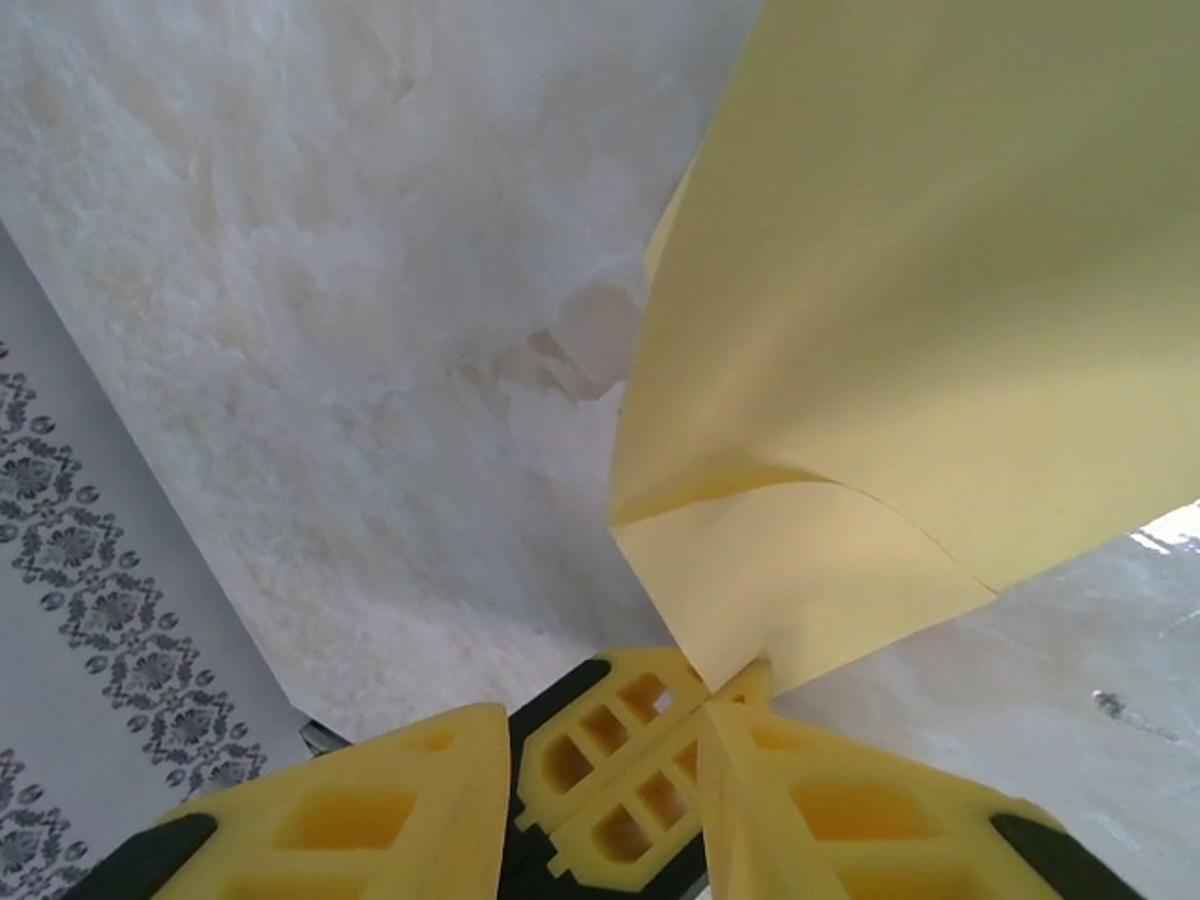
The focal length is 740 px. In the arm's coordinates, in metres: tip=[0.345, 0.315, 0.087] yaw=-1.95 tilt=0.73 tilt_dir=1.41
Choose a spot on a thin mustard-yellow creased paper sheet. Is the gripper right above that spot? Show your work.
Thin mustard-yellow creased paper sheet: pixel (914, 383)
Spot straight below the gripper: (851, 488)
Gap right in the picture ~ 0.006 m
Gap up in the picture ~ 0.024 m
Picture right, in the arm's axes = (cos(yaw), sin(yaw)) = (cos(-1.95), sin(-1.95)) = (-0.370, -0.929)
Picture up, in the arm's axes = (-sin(yaw), cos(yaw)) = (0.929, -0.370)
Move = gap right * picture right + gap up * picture up = 0.006 * (-0.370, -0.929) + 0.024 * (0.929, -0.370) = (0.020, -0.014) m
Target = tip + move = (0.345, 0.315) + (0.020, -0.014) = (0.365, 0.301) m
Length of the move = sqrt(0.020**2 + (-0.014)**2) = 0.024 m
Lined up (within 0.02 m)? 0.024 >= 0.02, so no
